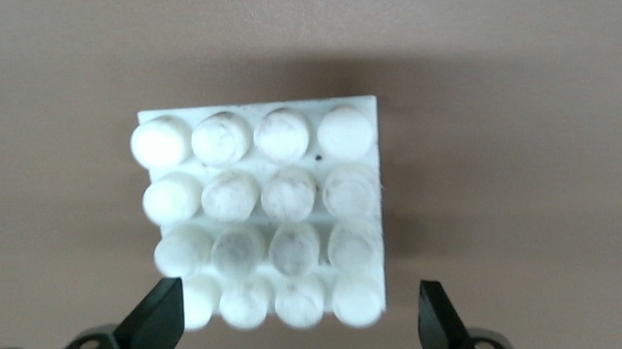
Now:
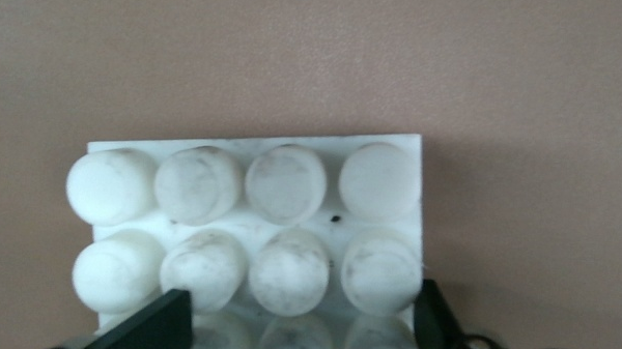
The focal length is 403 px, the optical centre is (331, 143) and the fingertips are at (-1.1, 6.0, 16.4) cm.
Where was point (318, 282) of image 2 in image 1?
[307, 201]
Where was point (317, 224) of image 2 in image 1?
[306, 162]
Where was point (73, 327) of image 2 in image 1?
[146, 235]
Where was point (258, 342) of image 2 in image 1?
[271, 241]
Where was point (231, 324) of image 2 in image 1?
[251, 231]
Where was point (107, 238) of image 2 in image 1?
[162, 178]
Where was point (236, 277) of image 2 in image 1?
[253, 199]
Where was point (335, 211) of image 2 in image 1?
[317, 153]
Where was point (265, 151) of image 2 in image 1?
[266, 114]
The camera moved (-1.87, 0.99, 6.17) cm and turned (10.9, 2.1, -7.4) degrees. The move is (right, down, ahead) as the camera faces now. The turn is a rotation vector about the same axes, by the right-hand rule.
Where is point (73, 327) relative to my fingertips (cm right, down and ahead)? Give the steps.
Same point in image 1: (146, 235)
Lens distortion: small
Corrected for the turn = (146, 235) rotated by (-10.9, -2.1, 7.4) degrees = (100, 294)
Parallax in y = 294 − 327 = -33 px
Pixels from centre = 294 − 143 = 151 px
Depth = (focal length × move down − pixels from centre × move ahead) ÷ parallax = (403 × 0.99 − 151 × 6.17) ÷ (-33) = (398.97 − 931.67) ÷ (-33) = -532.7 ÷ (-33) = 16.1 cm
Right of the camera ≈ -10.4 cm
Down from the camera ≈ 7.5 cm
From the fingertips = (right, down, depth) − fingertips = (-10.4, 7.5, 16.1) − (-1.1, 6.0, 16.4) = (-9.3, 1.5, -0.3) cm
Would closing now pinch that exact spot? no
